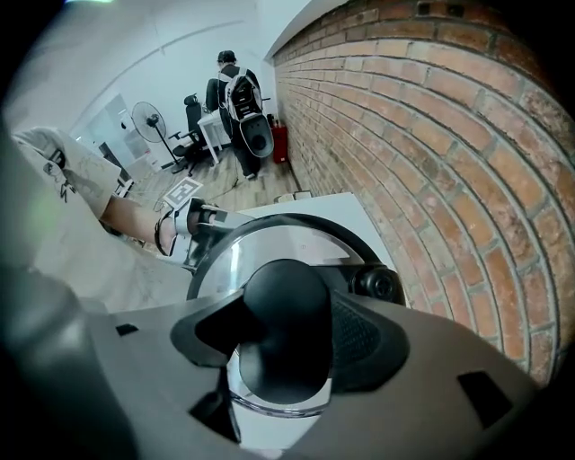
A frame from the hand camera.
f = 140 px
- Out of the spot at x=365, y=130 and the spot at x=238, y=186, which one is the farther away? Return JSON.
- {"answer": "spot at x=238, y=186"}
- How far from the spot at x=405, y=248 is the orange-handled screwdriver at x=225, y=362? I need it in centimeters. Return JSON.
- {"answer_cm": null}
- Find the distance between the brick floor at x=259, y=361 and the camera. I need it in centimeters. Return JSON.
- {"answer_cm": null}
